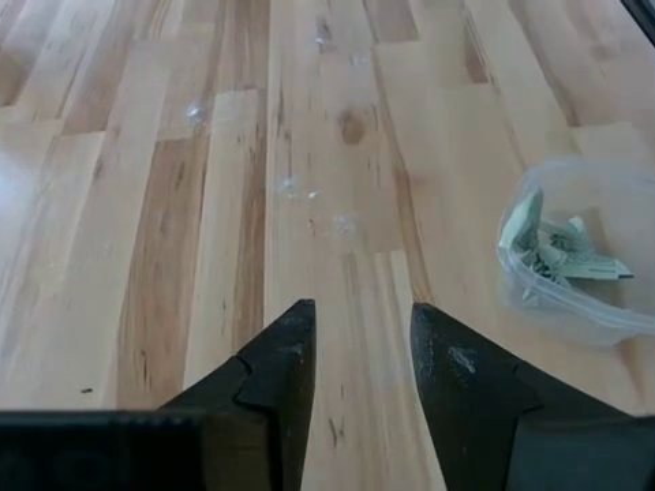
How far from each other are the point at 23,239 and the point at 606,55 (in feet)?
1.518

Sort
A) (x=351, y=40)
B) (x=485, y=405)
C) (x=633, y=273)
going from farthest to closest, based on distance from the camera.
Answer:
(x=351, y=40), (x=633, y=273), (x=485, y=405)

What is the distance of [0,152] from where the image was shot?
0.351 m

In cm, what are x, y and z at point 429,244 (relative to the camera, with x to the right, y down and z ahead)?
(6.3, 0.0, 27.4)

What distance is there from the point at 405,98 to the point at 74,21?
35.1cm

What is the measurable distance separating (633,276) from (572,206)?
0.061 m

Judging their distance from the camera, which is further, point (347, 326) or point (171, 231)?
point (171, 231)

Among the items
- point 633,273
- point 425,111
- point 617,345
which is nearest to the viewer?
point 617,345

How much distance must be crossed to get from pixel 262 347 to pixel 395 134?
0.272m

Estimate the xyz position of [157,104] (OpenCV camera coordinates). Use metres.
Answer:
(-0.141, -0.117, 0.366)

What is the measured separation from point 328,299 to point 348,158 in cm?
11.1

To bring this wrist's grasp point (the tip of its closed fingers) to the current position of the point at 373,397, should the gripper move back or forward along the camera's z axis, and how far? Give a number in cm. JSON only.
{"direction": "forward", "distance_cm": 11.8}

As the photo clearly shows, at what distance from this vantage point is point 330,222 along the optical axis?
0.945 feet

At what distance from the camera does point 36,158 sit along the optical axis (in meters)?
0.343

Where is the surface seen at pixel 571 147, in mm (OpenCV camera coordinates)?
(169, -68, 305)

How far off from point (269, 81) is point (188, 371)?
24.4 cm

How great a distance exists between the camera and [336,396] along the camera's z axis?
0.753ft

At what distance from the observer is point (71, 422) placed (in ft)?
0.116

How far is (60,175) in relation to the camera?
1.087ft

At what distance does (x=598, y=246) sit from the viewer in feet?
0.863

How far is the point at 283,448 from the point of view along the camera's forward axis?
69 millimetres

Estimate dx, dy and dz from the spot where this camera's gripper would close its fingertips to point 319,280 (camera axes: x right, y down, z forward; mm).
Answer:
(-15, 1, 157)

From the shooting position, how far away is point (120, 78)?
388mm

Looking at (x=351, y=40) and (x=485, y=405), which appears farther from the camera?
(x=351, y=40)

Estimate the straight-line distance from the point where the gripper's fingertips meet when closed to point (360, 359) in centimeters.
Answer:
13.6

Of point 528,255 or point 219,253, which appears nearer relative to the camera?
point 528,255

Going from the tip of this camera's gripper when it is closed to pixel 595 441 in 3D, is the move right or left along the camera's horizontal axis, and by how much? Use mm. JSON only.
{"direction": "right", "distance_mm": 17}
